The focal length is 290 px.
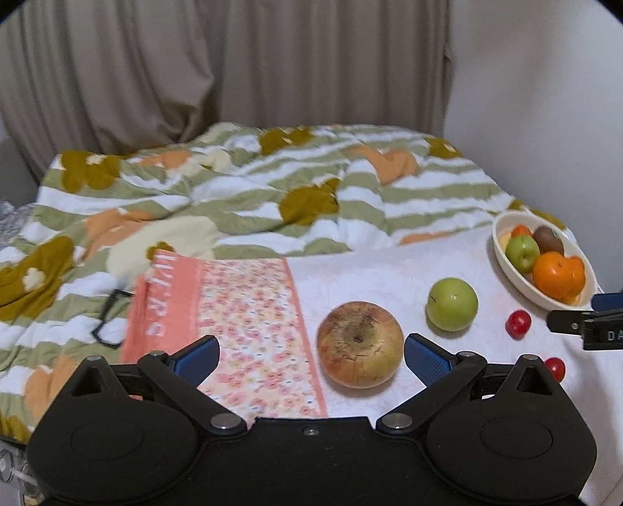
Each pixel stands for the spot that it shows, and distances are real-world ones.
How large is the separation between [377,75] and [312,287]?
128.2cm

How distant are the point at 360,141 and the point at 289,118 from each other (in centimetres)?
41.4

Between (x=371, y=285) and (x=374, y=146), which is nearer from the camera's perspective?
(x=371, y=285)

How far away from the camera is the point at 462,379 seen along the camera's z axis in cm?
7.9

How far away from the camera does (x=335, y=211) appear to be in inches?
26.24

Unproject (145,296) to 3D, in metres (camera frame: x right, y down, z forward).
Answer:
(-0.187, 0.027, 0.290)

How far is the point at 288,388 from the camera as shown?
241 mm

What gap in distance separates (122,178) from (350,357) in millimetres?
871

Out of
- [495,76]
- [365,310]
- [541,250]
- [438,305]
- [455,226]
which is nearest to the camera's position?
[365,310]

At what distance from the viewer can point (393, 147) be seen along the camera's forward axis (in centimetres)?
97.9

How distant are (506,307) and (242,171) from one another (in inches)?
32.73

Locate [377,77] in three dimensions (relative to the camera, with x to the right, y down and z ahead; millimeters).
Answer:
(312, -927, 1136)

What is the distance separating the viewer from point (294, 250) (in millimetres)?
633

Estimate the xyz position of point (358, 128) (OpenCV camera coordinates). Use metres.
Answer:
(0.205, -0.628, 1.156)

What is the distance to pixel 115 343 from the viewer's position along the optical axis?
465 mm

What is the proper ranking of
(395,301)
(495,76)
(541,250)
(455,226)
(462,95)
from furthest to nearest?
1. (462,95)
2. (495,76)
3. (455,226)
4. (541,250)
5. (395,301)

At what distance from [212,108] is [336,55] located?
59.2 cm

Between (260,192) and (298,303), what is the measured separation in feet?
1.717

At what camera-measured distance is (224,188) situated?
76.4 centimetres

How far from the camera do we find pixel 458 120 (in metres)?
1.117

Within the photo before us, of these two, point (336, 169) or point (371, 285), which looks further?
point (336, 169)

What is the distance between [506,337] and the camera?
0.266m

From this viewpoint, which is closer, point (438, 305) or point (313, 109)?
point (438, 305)
